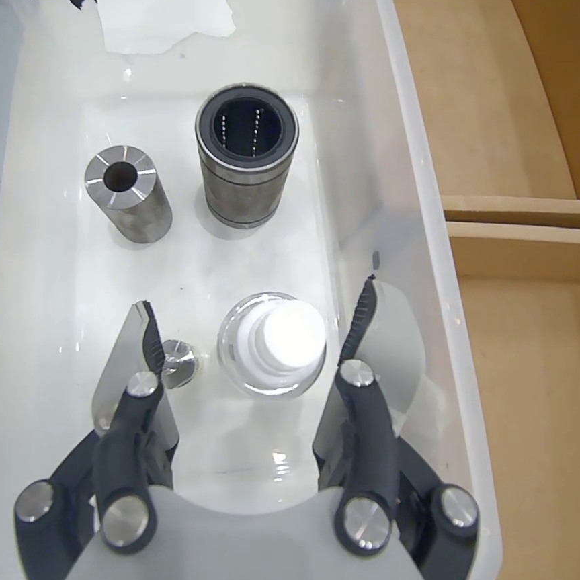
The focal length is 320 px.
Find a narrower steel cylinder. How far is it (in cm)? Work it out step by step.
Location: (128, 195)
Endpoints: (99, 152), (166, 232)
Span in the image = √((166 − 99)² + (232 − 152)²) = 104 px
Real span ≈ 5.8 cm
Depth = focal length × real span ÷ span in the image = 320 × 5.8 ÷ 104 = 17.8 cm
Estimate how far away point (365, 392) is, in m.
0.08
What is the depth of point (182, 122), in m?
0.23
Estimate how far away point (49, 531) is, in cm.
6.3
